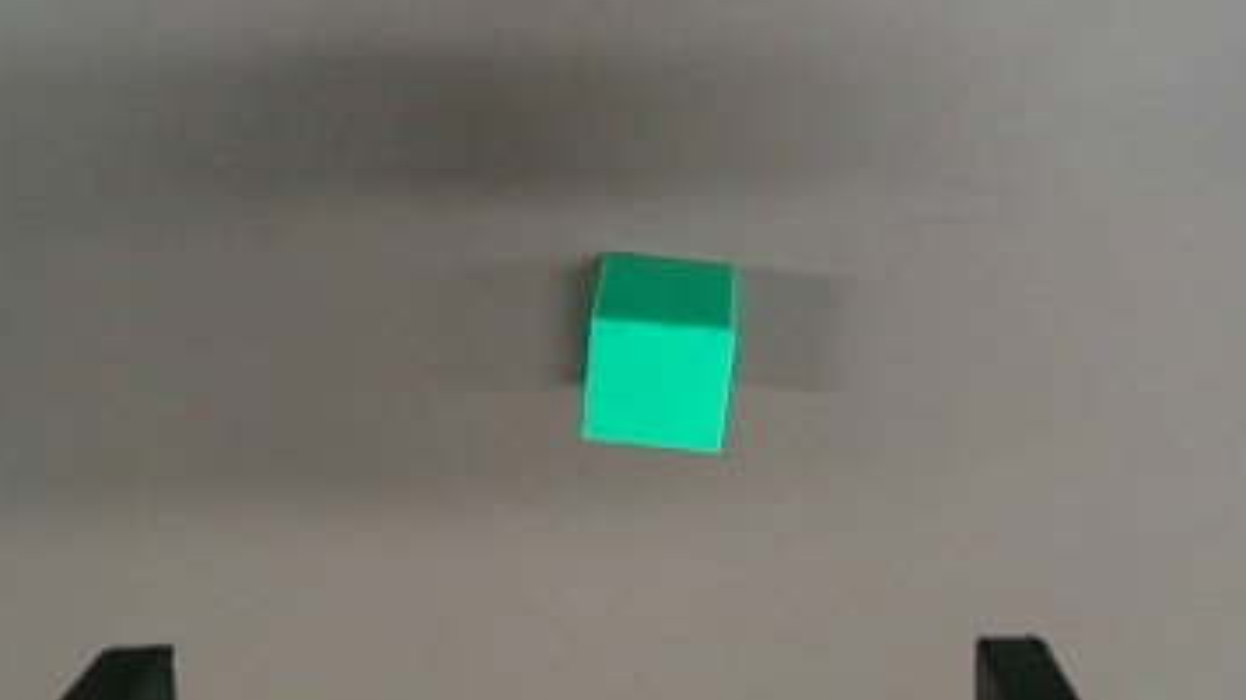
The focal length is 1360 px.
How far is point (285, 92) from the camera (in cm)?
34.4
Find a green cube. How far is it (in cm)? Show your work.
Pixel: (666, 316)
Edges: (651, 447), (672, 259)
Apparent span = √((672 - 651)² + (447 - 259)²) = 189 px
Actual span ≈ 4.9 cm
Distance from the camera = focal length · actual span / apparent span = 1360 · 4.9 / 189 = 35.3 cm
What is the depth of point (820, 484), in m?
0.385
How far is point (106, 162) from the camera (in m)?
0.355
